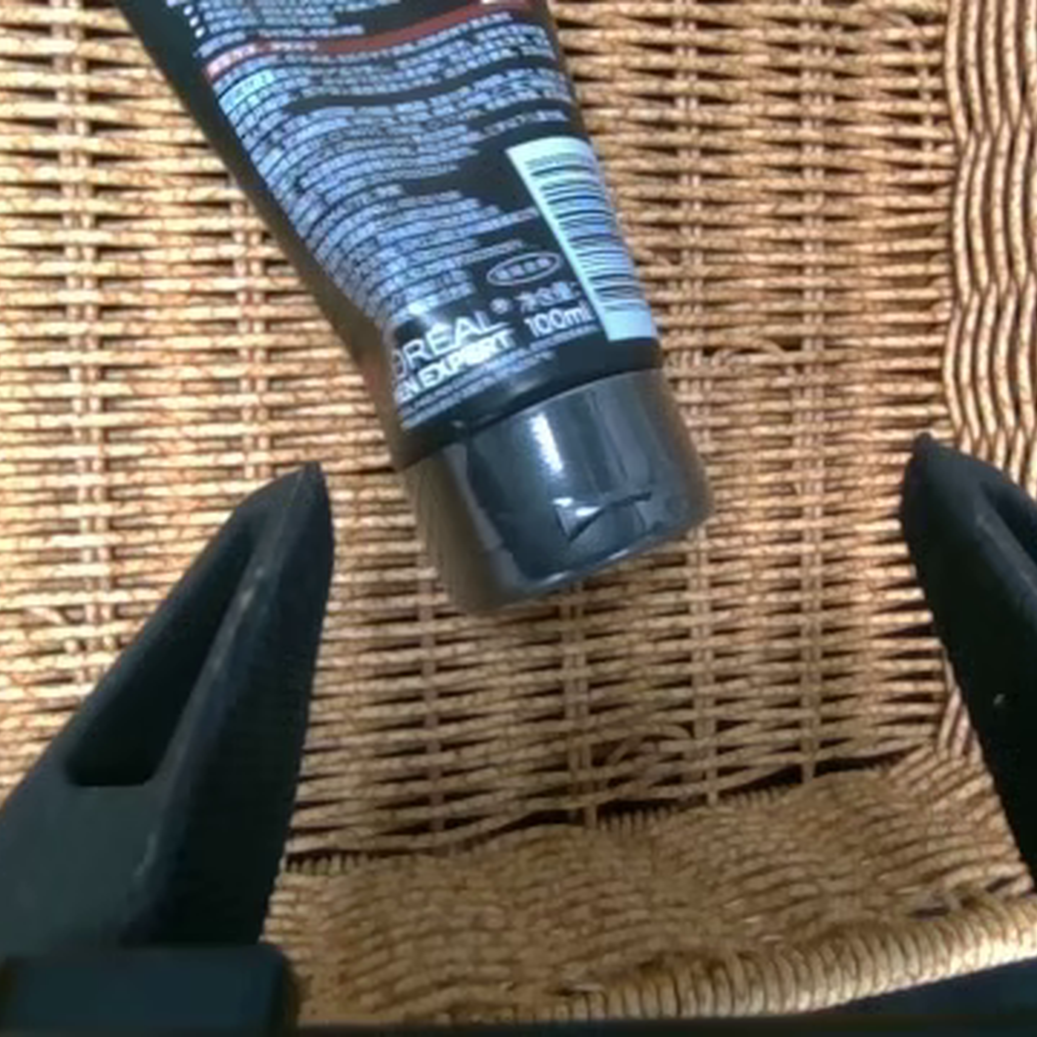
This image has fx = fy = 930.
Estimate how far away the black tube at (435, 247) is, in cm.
14.7
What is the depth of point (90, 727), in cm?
8.0
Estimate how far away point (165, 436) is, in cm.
16.5
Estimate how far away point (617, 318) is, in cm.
14.2
